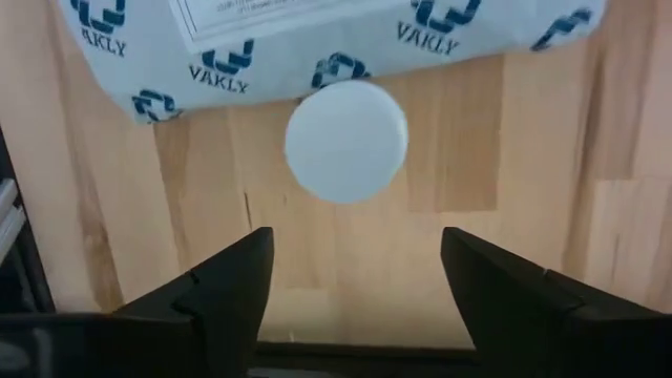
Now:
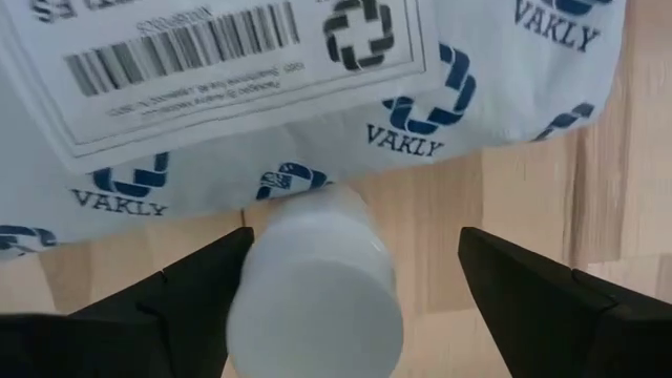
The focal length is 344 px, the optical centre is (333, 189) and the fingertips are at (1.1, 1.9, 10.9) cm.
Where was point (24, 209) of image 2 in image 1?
[159, 78]
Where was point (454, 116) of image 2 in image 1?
[466, 15]
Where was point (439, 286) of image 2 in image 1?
[456, 187]
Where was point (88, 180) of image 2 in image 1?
[199, 59]
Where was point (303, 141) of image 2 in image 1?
[349, 34]
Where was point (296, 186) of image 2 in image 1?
[342, 73]
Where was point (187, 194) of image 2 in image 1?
[263, 77]
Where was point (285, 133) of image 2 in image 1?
[336, 27]
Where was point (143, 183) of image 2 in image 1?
[234, 63]
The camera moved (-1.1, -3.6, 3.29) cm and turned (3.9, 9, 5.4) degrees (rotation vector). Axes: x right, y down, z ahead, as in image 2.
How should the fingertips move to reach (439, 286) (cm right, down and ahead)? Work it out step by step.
Same point in image 1: (456, 187)
Lens distortion: small
Without the rotation = (456, 187) rotated by (-3.9, -9, -5.4) degrees = (398, 201)
Disparity in y = 201 - 286 = -85 px
Pixels from centre = 201 - 189 = 12 px
Depth = (focal length * move down - pixels from centre * move ahead) / disparity = (344 * (-3.6) - 12 * 3.29) / (-85) = (-1238.4 - 39.48) / (-85) = -1277.88 / (-85) = 15.0 cm
Right of the camera = (x - centre x) * depth / focal length = (439 - 333) * 15.0 / 344 = 4.6 cm
Down from the camera = (y - centre y) * depth / focal length = (286 - 189) * 15.0 / 344 = 4.2 cm
From the fingertips = (right, down, depth) - fingertips = (4.6, 4.2, 15.0) - (1.1, 1.9, 10.9) = (3.5, 2.3, 4.1) cm
Between the fingers? no
